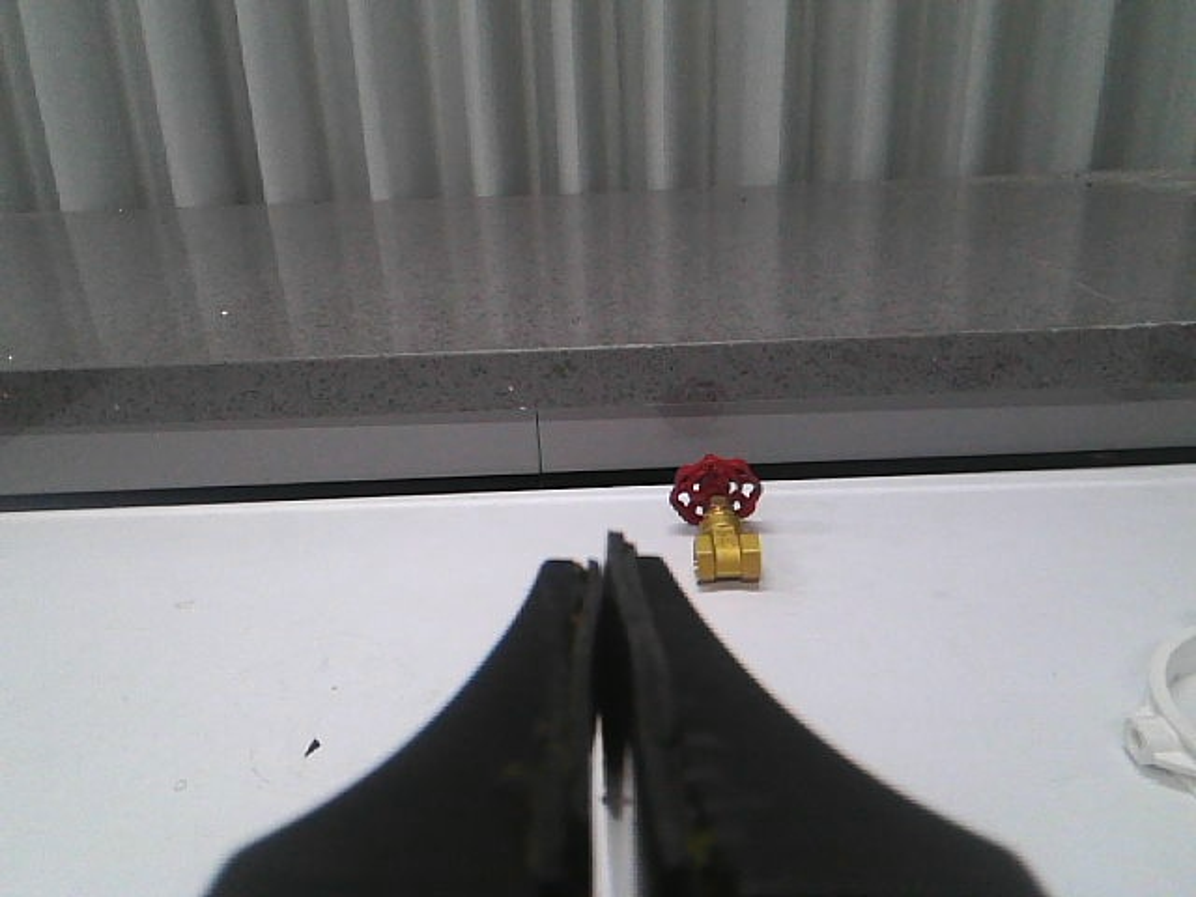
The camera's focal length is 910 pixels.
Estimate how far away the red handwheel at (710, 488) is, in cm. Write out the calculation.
True size ~ 5.1 cm
Edges: (670, 494), (759, 481)
Apparent size = sqrt((759 - 670)**2 + (494 - 481)**2) = 90 px
Distance = focal length * true size / apparent size = 910 * 5.1 / 90 = 51.6 cm
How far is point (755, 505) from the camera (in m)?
0.529
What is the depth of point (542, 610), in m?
0.106
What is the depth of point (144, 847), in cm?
34.4
